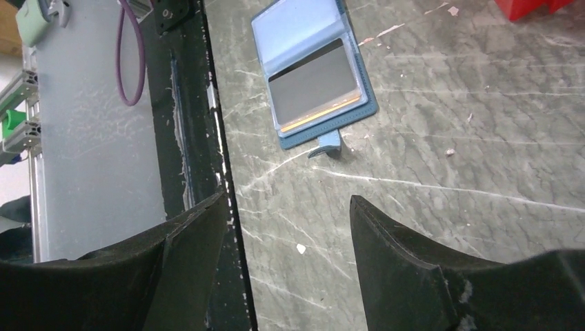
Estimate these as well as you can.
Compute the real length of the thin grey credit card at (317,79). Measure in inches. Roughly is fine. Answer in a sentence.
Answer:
It comes to about 3in.
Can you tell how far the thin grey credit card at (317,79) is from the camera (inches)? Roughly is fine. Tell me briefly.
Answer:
11in, roughly.
